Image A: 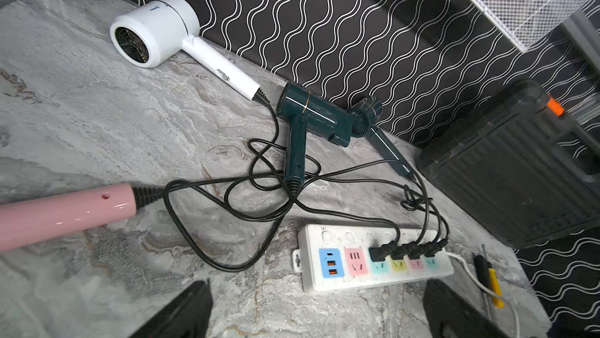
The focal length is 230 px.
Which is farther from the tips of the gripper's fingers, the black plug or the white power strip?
the black plug
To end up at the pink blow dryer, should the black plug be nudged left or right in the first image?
left
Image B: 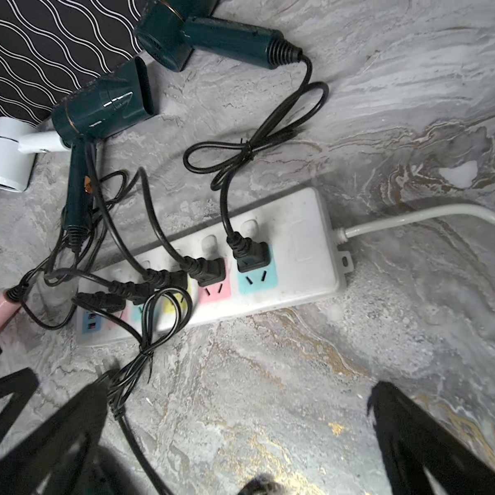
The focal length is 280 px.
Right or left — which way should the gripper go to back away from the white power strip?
left
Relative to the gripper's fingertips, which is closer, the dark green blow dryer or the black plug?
the black plug
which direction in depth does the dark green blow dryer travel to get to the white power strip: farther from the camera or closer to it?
closer
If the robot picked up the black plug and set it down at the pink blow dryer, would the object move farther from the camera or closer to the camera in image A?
closer
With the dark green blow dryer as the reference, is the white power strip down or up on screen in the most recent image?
down
